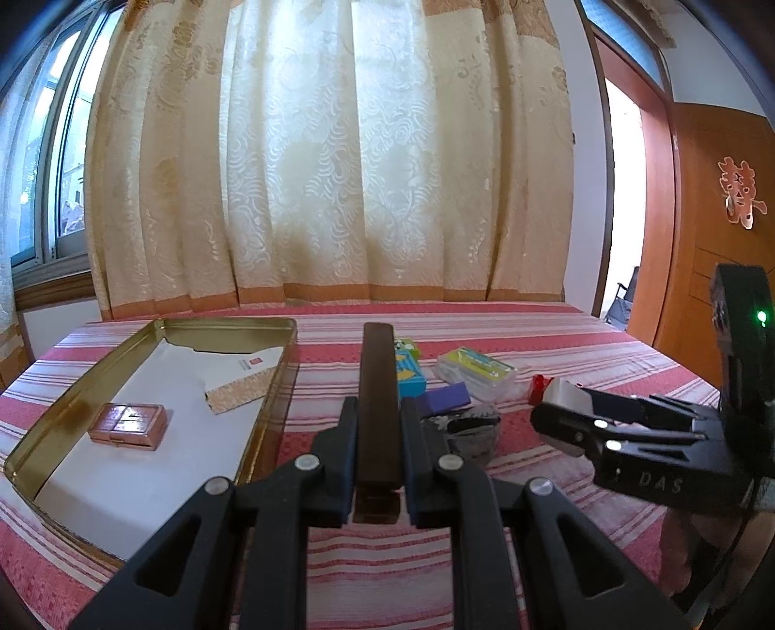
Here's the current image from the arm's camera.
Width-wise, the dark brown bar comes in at 0.015 metres.
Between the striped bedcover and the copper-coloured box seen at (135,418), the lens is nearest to the striped bedcover.
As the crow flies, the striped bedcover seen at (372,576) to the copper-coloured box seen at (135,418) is 0.213 metres.
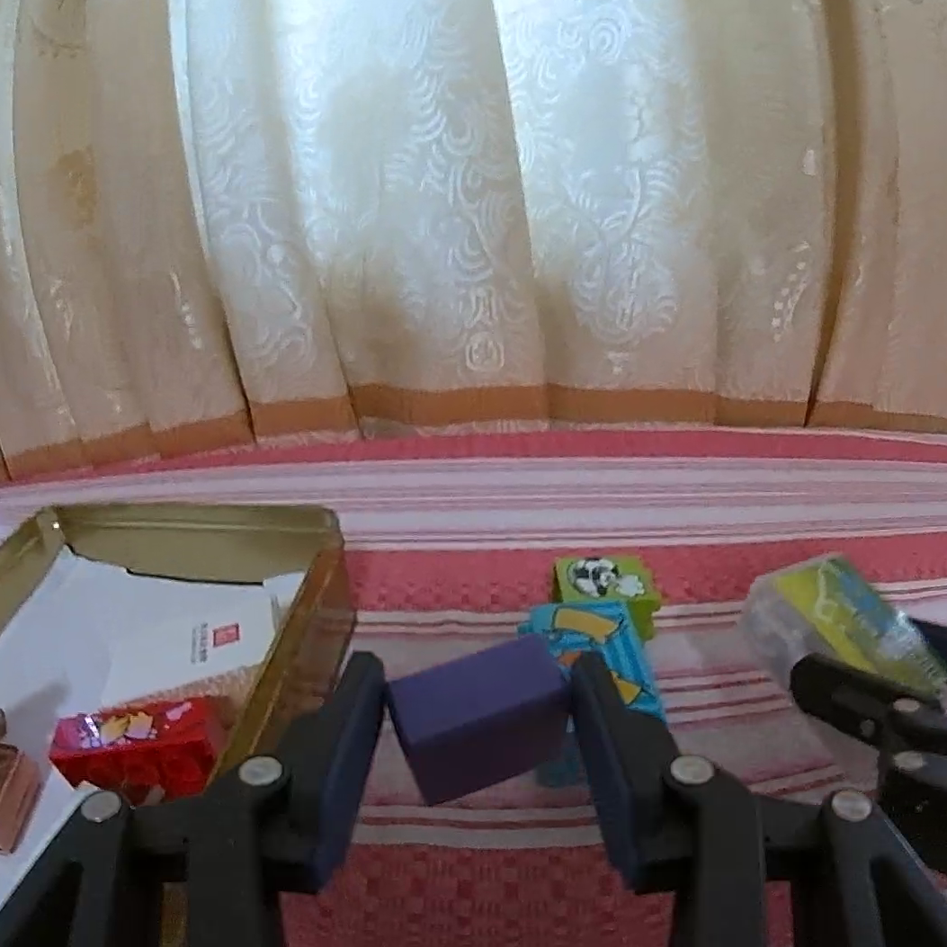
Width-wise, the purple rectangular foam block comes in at 0.037 metres.
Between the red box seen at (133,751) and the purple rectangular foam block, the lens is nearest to the purple rectangular foam block.
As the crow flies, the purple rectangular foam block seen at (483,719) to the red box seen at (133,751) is 0.118 metres.
